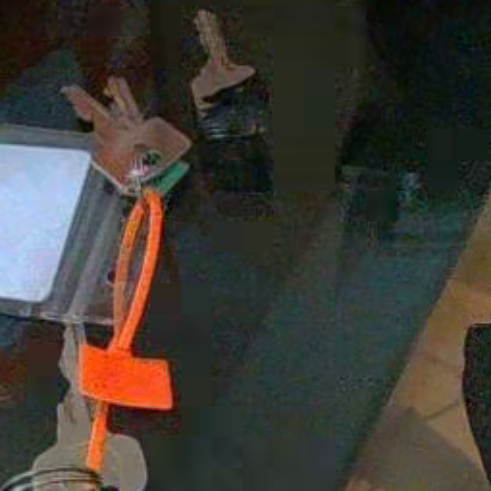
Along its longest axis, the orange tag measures 2 centimeters.
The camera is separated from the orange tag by 19 centimeters.
